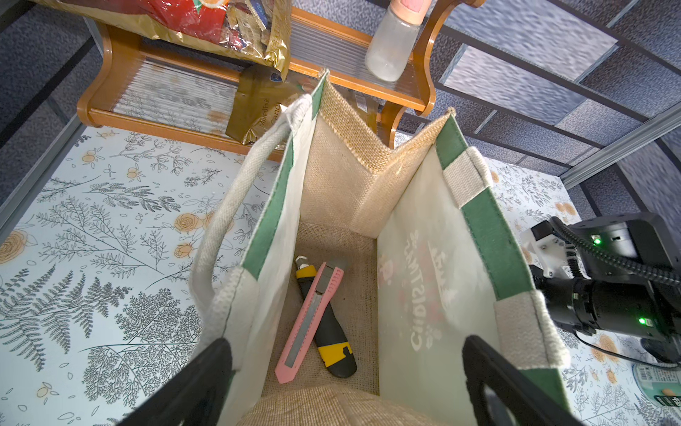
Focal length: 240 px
Query: Which way, and how far, should the hand shift sideways to be centered on the black-and-yellow knife?
Result: 12 mm left
Query: need the TCP aimed at the black-and-yellow knife, camera frame up or down?
Result: down
Query: how much further does the gripper need to advance to be level with the black-and-yellow knife
Result: about 130 mm
